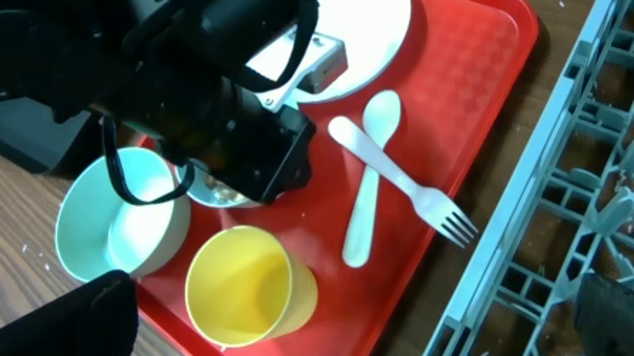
How far does the hand have to reach forward to get level with the bowl at 114,234? Reply in plain English.
Answer:
27.9 cm.
What's the forward offset of the white spoon at 383,106 from the fingertips along the tool axis? Reply in plain English.
Answer:
Estimated 31.2 cm.
Lateral offset, tool tip to the bowl at 114,234? Reply in plain English.
Answer:
Roughly 23.0 cm to the left.
In this wrist-cam shot, is the white spoon at 383,106 right of the fingers?
Answer:
Yes
